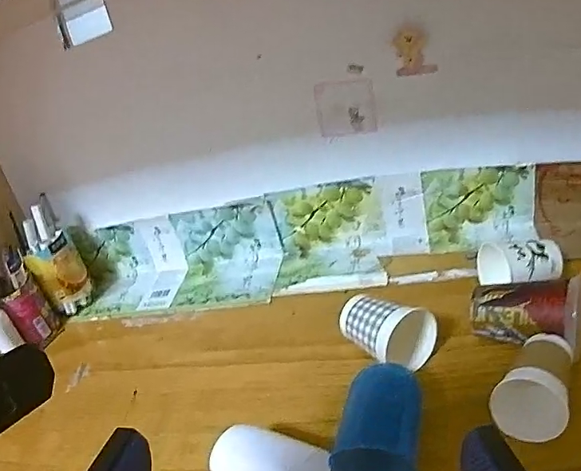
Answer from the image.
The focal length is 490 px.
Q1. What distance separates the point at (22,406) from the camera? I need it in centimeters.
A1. 12.2 centimeters from the camera.

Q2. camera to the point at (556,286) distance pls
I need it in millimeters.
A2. Roughly 416 millimeters.

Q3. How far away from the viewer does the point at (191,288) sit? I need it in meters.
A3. Depth: 0.705 meters.

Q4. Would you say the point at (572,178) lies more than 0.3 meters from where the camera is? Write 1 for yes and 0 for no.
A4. 1

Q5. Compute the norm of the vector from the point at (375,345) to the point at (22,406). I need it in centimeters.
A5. 37.5 centimeters

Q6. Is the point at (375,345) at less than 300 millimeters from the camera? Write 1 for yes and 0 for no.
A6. 0

